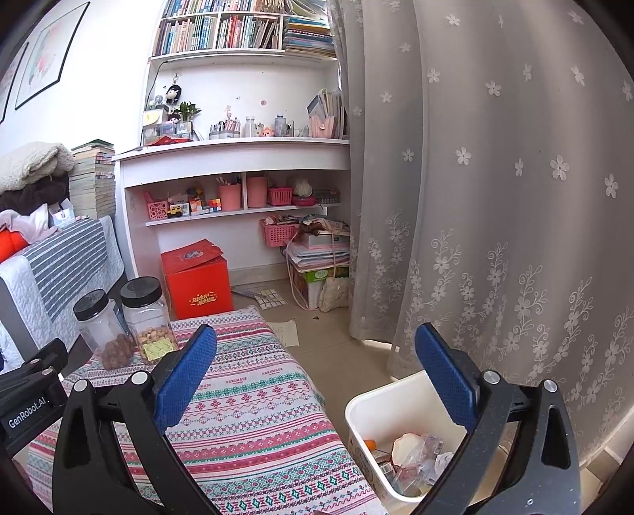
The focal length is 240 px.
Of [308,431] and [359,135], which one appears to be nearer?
[308,431]

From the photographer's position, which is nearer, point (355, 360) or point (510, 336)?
point (510, 336)

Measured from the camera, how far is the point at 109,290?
0.764m

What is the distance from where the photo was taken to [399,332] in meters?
0.685

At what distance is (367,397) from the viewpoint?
0.371 m

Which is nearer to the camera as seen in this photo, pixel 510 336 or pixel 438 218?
pixel 510 336

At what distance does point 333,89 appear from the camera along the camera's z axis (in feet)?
3.612

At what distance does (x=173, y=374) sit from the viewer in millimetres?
67

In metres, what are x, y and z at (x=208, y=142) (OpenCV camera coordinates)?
(-0.349, -0.371, 0.661)

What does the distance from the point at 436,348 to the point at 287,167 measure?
863 mm

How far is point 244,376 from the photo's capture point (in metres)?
0.411

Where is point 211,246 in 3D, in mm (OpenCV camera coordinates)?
(-481, -56, 1035)

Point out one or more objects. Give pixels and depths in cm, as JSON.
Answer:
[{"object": "white bin", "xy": [359, 412], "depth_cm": 36.7}]

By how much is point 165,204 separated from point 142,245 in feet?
0.743

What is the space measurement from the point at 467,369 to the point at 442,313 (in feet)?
1.863

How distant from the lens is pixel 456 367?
0.070 m

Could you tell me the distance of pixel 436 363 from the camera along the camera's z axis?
0.273 ft

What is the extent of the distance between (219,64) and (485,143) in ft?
4.195
